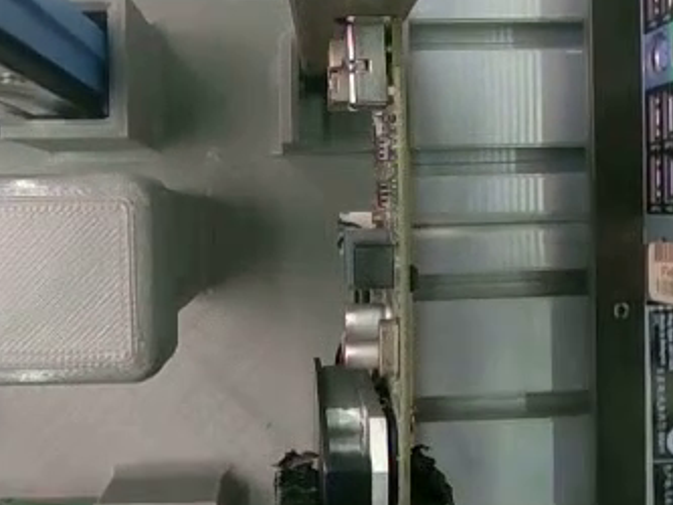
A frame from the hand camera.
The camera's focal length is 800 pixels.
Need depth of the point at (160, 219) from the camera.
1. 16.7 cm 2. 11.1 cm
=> 2. 11.1 cm
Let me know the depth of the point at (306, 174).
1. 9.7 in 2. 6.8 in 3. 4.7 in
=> 1. 9.7 in
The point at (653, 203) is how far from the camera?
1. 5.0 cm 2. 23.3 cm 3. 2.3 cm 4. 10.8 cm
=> 2. 23.3 cm
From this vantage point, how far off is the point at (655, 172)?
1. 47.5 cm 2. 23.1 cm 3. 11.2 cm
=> 2. 23.1 cm
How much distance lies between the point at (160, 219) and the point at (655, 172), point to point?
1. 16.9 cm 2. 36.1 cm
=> 1. 16.9 cm
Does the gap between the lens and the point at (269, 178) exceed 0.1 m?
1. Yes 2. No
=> 1. Yes
